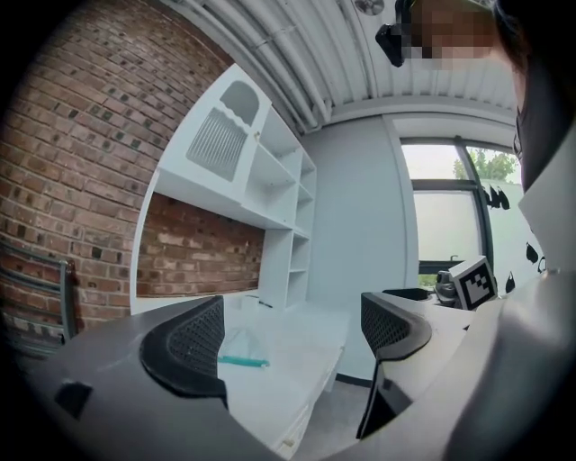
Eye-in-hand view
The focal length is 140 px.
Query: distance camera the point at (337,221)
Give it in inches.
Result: ~44.4 in.
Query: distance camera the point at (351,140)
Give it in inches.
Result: ~50.4 in.
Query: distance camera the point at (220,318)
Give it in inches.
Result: ~2.7 in.
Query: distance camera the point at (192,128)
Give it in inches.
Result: ~12.0 in.
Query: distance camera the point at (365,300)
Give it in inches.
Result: ~2.9 in.
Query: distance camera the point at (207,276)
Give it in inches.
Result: ~26.2 in.
